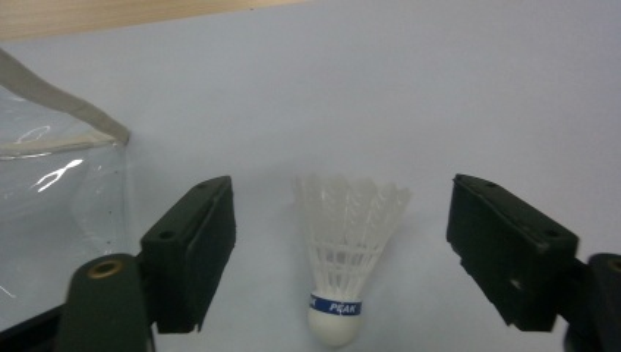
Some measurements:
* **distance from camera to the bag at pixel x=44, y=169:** 19.1 cm.
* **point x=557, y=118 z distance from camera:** 24.0 cm.
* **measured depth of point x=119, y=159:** 19.9 cm.
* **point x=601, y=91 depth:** 25.4 cm.
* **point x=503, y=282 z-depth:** 7.5 cm.
